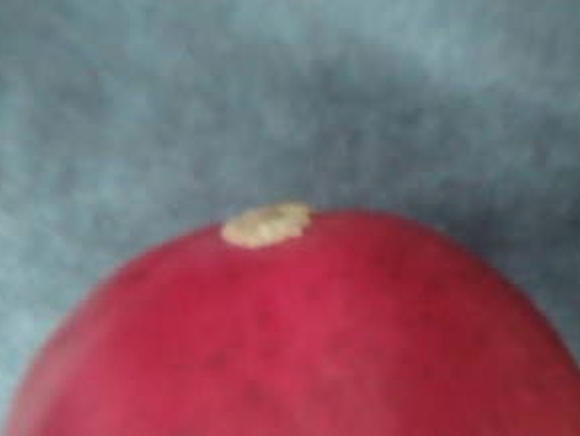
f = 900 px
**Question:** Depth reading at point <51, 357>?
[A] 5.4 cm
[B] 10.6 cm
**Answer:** B

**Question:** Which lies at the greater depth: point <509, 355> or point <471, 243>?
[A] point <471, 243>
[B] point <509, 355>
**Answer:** A

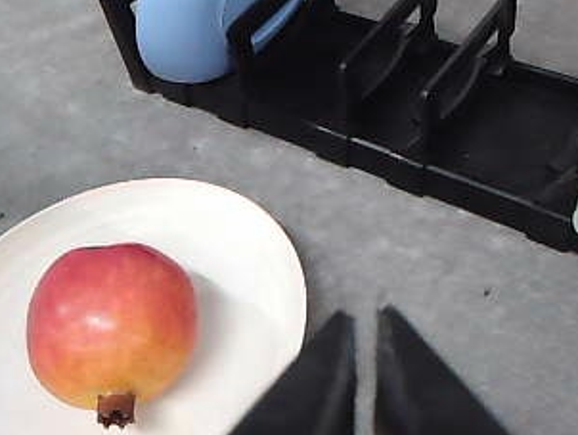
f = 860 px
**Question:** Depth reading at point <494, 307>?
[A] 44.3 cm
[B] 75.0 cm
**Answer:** A

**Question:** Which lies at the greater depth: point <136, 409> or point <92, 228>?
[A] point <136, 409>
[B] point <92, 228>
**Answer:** B

